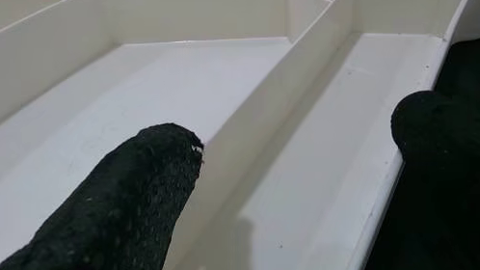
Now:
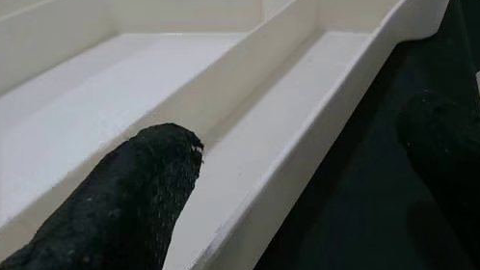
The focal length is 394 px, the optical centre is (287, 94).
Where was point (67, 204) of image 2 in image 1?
on the gripper
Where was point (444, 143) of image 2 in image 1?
on the gripper
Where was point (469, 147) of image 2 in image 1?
on the gripper
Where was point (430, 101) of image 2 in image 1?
on the gripper
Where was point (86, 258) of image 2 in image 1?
on the gripper
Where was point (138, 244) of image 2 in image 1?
on the gripper
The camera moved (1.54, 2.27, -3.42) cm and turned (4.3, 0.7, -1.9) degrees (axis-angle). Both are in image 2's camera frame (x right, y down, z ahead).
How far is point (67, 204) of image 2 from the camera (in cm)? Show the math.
Match in image 1: it moves with the camera, so can't triangulate
Depth ≈ 6.3 cm
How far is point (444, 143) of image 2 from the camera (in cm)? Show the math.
Match in image 1: it moves with the camera, so can't triangulate
Depth ≈ 8.0 cm
